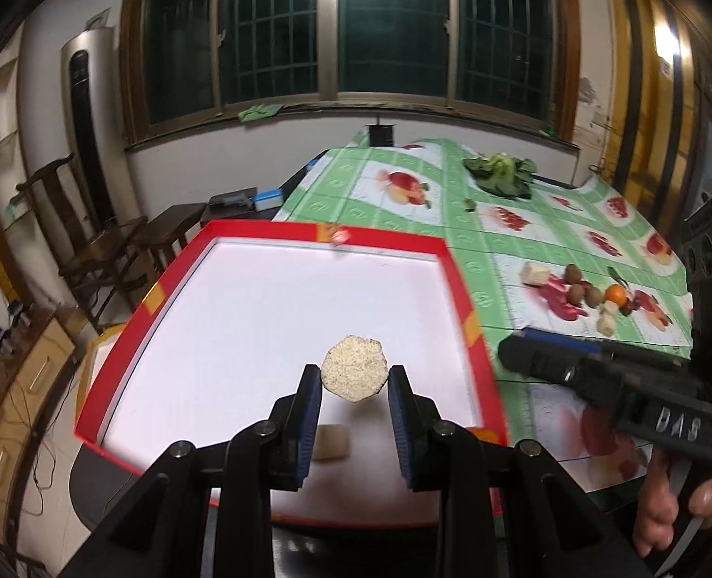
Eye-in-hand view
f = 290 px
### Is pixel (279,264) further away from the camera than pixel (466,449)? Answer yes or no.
Yes

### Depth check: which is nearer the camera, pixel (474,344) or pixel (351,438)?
pixel (351,438)

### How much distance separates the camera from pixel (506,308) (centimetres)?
25.3

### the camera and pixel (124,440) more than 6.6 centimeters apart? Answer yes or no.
Yes

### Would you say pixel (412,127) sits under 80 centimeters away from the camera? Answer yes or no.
No

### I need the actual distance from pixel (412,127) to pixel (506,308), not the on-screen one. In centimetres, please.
126.6

